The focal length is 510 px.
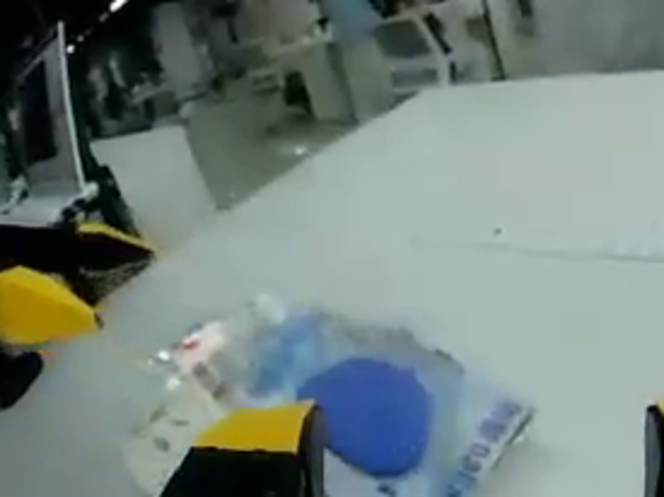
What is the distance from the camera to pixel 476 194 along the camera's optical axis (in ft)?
1.97

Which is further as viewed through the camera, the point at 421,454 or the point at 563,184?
the point at 563,184

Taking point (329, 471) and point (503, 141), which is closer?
point (329, 471)

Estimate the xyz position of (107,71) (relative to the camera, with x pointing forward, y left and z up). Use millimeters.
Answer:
(4886, 2509, 1738)

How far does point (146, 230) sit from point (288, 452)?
2135 millimetres

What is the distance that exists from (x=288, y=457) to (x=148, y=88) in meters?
5.70

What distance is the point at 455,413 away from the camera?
29.0 centimetres

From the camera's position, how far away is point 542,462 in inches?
10.48

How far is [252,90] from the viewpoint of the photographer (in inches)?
207.57

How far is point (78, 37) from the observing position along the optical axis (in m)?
4.68

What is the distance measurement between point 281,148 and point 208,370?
4.03 metres

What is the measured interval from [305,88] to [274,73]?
55.7 centimetres

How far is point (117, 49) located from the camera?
489.8cm

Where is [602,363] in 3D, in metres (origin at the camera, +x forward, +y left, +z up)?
(0.307, -0.177, -0.084)

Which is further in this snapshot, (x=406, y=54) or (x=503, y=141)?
(x=406, y=54)

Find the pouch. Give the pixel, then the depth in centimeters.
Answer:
(385, 428), 31.0 centimeters

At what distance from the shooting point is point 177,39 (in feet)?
16.96

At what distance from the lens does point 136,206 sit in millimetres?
2059
